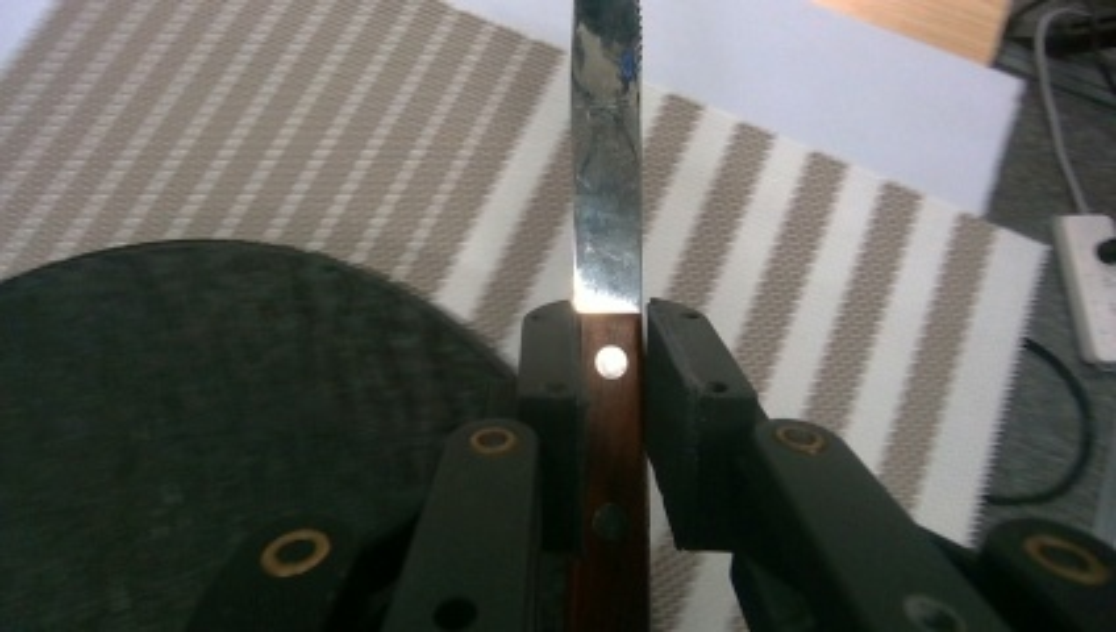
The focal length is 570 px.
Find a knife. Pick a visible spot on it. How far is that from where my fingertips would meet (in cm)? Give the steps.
Where the fingertips would meet: at (601, 359), depth ≈ 11.2 cm
Knife: at (606, 588), depth ≈ 8.4 cm
Ahead = object depth - fingertip depth = 8.4 - 11.2 = -2.8 cm
Right of the fingertips ≈ -0.2 cm
Down from the fingertips ≈ 3.2 cm
Distance = √(ahead² + right² + down²) = √((-2.8)² + (-0.2)² + 3.2²) = 4.3 cm
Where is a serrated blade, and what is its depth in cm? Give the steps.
Position in the image: (622, 285)
Opposite edges: (575, 156), (640, 156)
Apparent span = 640 - 575 = 65 px
True span ≈ 1.1 cm
Distance = focal length × true span / apparent span = 570 × 1.1 / 65 = 9.6 cm
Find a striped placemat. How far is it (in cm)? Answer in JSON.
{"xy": [338, 127], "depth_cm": 16.7}
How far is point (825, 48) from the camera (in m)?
0.177
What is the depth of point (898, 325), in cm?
15.5
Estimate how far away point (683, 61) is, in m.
0.174
